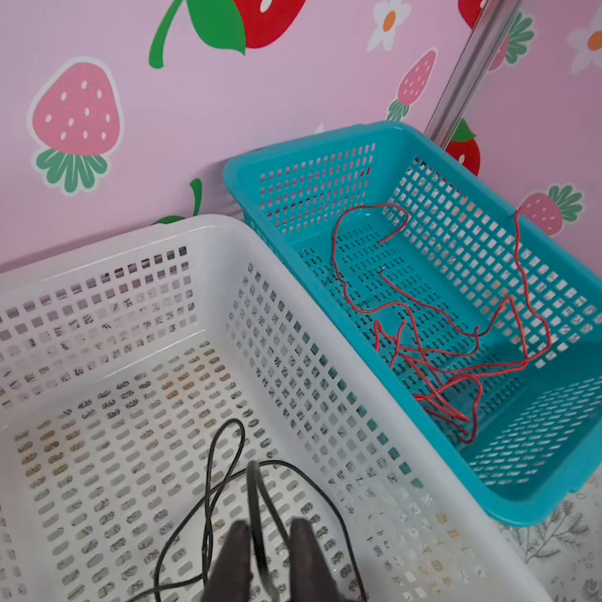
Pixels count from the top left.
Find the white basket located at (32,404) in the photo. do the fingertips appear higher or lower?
lower
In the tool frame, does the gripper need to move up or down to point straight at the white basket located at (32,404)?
down
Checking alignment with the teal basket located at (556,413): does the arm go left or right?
right
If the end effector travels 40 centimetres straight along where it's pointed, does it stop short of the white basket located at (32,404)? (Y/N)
N
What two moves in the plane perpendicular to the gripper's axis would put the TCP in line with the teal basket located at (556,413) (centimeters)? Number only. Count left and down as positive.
[-24.2, +12.2]
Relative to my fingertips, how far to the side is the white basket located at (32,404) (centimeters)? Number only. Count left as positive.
+18.5
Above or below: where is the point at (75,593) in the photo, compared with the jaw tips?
below
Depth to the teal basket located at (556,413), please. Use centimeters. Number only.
32.1
